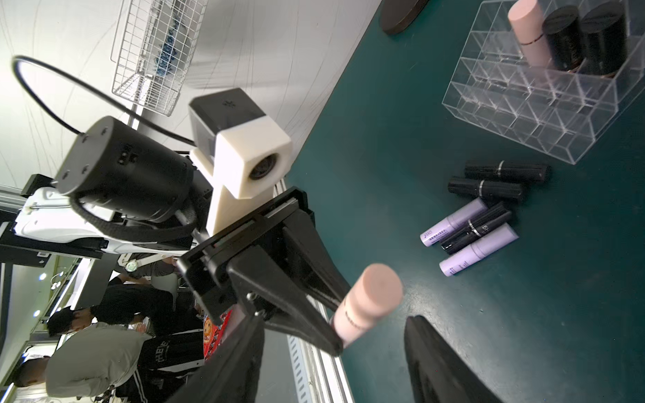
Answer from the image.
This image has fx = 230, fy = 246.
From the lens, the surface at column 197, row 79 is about 0.559 m away.
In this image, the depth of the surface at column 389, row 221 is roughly 0.366 m.
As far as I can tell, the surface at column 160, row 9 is 0.431 m from the camera.
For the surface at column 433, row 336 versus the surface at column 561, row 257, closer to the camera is the surface at column 433, row 336.
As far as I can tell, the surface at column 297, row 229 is 0.161 m from the camera.
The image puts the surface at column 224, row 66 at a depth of 0.560 m.
